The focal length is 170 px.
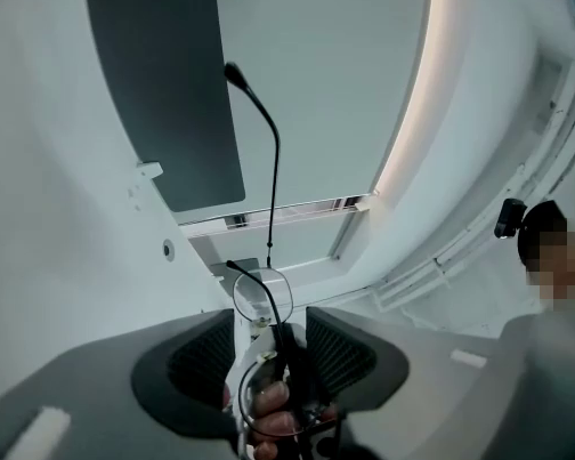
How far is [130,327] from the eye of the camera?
236 millimetres

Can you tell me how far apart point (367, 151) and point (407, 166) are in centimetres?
22.9

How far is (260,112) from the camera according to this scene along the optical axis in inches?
19.20

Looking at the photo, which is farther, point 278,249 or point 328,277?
point 328,277

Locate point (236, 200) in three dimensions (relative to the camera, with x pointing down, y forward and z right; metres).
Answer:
(-0.093, 0.517, -0.157)

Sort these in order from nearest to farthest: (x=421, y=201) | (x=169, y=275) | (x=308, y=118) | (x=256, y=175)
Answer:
(x=169, y=275), (x=308, y=118), (x=256, y=175), (x=421, y=201)

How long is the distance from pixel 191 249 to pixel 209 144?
45.9cm

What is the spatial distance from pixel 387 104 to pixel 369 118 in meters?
0.097

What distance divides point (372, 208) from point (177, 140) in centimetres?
110.7

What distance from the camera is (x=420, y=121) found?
57.5 cm

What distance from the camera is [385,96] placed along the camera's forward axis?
1.686 feet

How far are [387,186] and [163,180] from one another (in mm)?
1047

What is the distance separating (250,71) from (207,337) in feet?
1.937

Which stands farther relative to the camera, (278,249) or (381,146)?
(278,249)

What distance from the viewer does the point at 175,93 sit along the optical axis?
0.253m

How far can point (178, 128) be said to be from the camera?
0.310 meters

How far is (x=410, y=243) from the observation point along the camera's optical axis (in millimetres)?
1484

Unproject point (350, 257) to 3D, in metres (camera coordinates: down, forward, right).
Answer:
(0.242, 1.478, 0.561)

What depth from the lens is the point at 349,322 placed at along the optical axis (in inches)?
3.41

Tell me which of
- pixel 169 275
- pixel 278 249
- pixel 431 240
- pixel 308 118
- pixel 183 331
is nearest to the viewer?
pixel 183 331

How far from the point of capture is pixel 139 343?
5.4 cm

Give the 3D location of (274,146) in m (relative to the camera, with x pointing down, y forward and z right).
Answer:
(-0.310, 0.601, -0.046)
